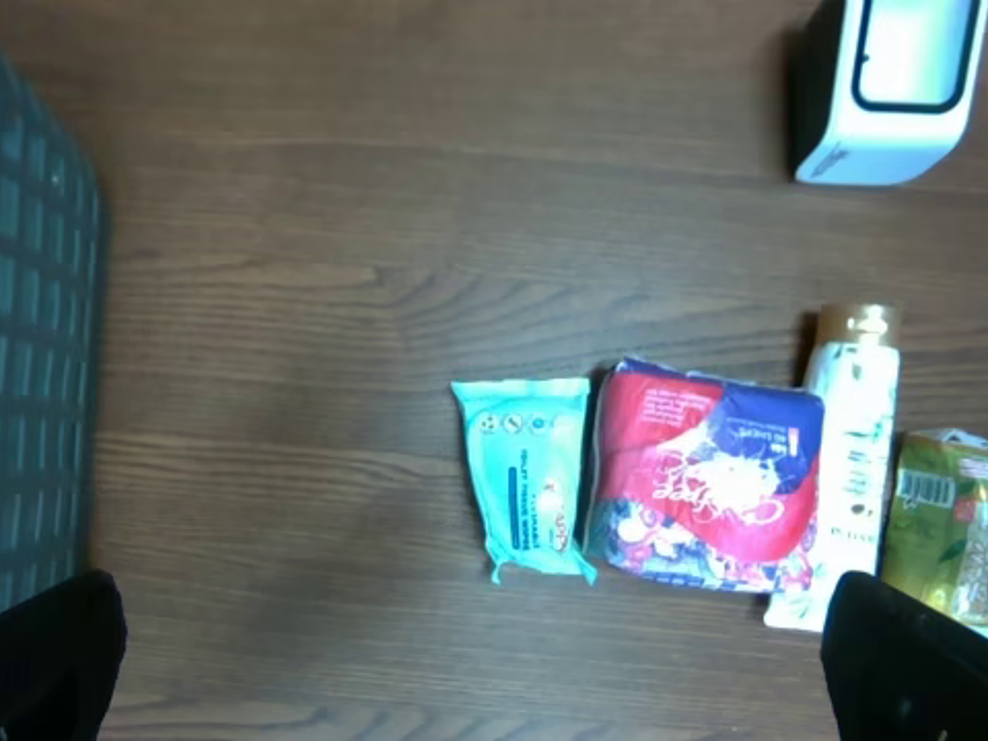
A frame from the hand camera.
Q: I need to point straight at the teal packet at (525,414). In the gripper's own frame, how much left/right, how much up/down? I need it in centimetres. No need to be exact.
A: right by 4 cm, then down by 14 cm
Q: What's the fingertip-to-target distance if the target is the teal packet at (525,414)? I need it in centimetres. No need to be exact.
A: approx. 33 cm
